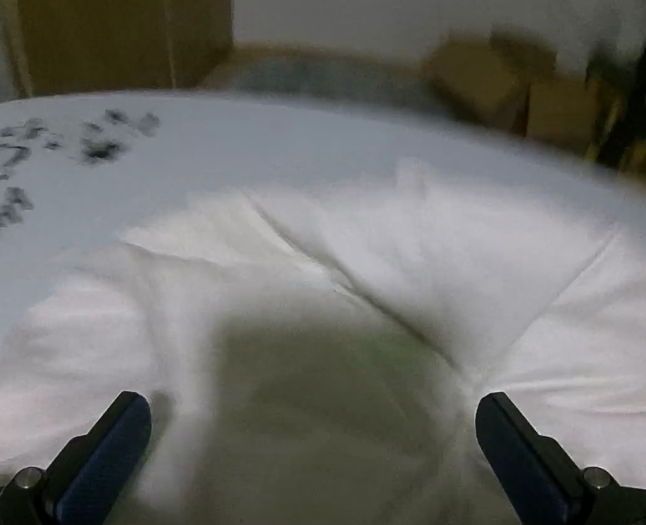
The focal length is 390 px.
### Any idea how far the point at (639, 168) is from the point at (75, 472)? [cm]
Approx. 169 cm

### How big is the depth gap between the point at (253, 35) and the point at (534, 76)? [cm]
Approx. 27 cm

### Less than 3 cm from the camera: is that where the point at (75, 472) is? True or false?
False

### what depth is the point at (273, 134) at
[cm]
Approx. 35 cm

### what depth is the point at (173, 85) at
[cm]
Approx. 109 cm

### The point at (534, 76) to the point at (57, 83), how far? [cm]
Approx. 147 cm

### For the log: distance between the point at (173, 85) and the point at (273, 134)? [cm]
Approx. 96 cm

